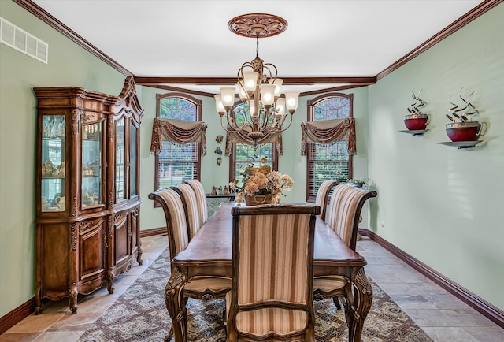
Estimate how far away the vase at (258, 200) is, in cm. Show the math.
Endpoints: (244, 200), (272, 199)
Real span ~ 25.7 cm
Span in the image = sqrt((272 - 244)**2 + (200 - 199)**2) = 28 px
Focal length ~ 340 px
Depth = focal length * real span / span in the image = 340 * 25.7 / 28 = 312.1 cm
